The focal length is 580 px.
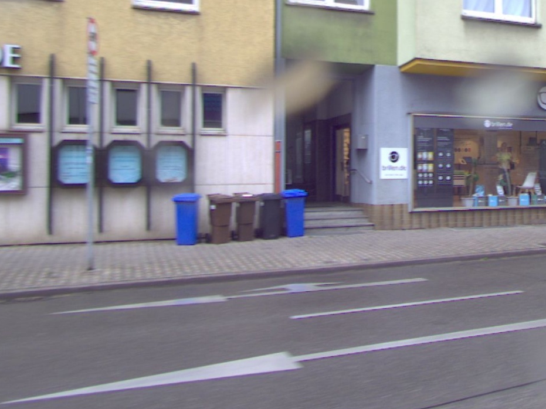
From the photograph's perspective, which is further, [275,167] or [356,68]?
[356,68]

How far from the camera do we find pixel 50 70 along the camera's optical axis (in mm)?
11891

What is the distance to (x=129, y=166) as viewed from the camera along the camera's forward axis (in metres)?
12.3

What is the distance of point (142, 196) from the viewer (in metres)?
12.4

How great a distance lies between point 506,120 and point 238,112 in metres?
6.78

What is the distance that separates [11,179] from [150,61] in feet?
10.8

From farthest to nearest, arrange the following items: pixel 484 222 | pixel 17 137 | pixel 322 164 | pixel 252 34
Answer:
pixel 322 164
pixel 484 222
pixel 252 34
pixel 17 137

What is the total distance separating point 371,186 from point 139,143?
514 centimetres

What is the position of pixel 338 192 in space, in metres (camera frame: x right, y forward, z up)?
(1.91, 16.77, 0.32)

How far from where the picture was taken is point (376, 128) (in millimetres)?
13382

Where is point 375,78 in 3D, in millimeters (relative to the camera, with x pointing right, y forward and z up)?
(2382, 13275, 2852)

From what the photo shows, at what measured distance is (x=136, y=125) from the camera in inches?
495

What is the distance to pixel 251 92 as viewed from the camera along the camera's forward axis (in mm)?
12724

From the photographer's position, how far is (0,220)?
12.0m

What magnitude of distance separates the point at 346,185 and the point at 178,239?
21.8 feet

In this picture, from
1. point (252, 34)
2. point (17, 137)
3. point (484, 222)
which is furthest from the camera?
point (484, 222)

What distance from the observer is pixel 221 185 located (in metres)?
12.7

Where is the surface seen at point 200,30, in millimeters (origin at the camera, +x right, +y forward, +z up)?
(-1474, 12385, 3515)

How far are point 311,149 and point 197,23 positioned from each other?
21.7 ft

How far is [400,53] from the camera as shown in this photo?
1296cm

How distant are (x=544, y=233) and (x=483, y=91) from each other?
3996 millimetres

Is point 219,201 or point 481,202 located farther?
point 481,202
